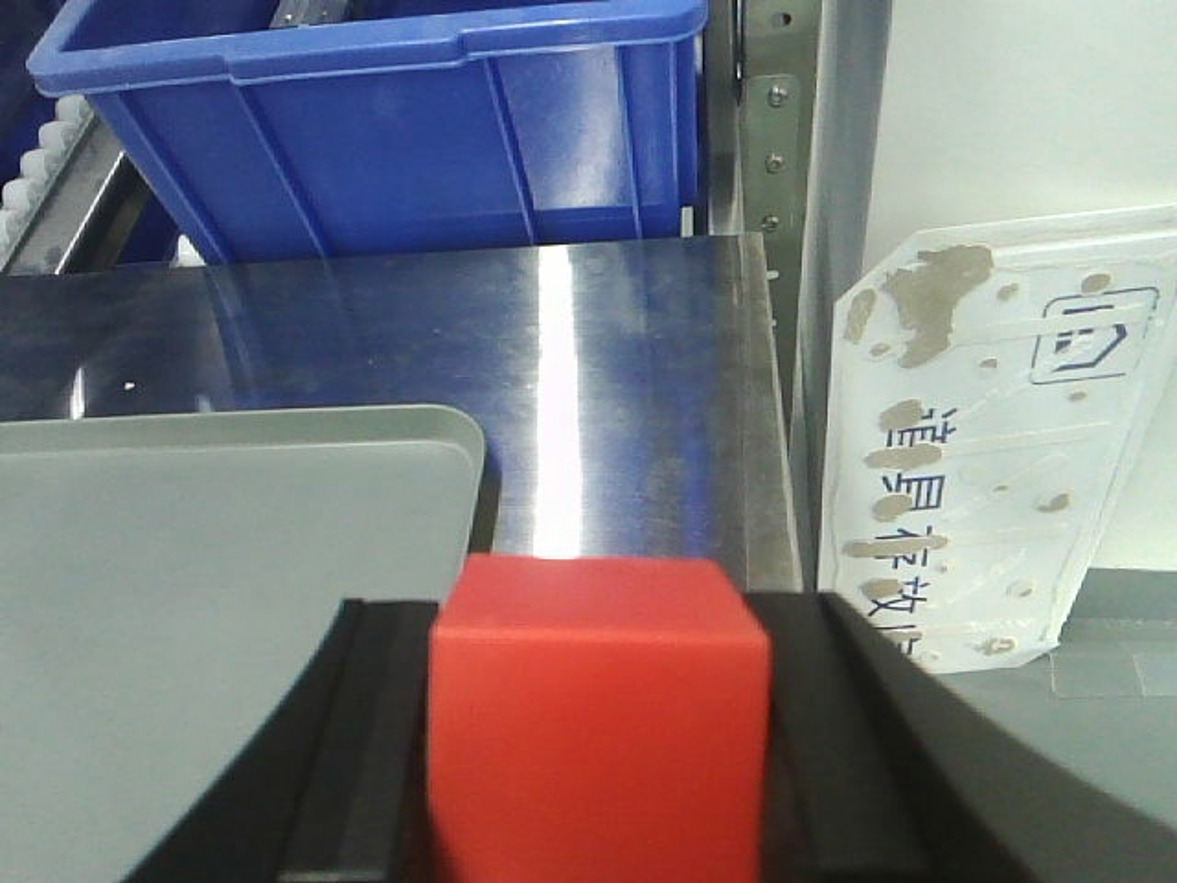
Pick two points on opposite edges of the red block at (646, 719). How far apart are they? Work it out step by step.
Actual span ~ 3.2 cm
Edge pixels: (429, 719), (769, 719)
Apparent span = 769 - 429 = 340 px
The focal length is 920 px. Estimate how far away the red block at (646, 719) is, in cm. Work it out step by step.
Distance from the camera = focal length * actual span / apparent span = 920 * 3.2 / 340 = 8.7 cm
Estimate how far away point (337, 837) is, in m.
0.074
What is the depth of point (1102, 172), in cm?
70.4
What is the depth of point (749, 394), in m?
0.418
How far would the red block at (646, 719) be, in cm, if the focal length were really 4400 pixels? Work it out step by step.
Distance from the camera = focal length * actual span / apparent span = 4400 * 3.2 / 340 = 41.4 cm
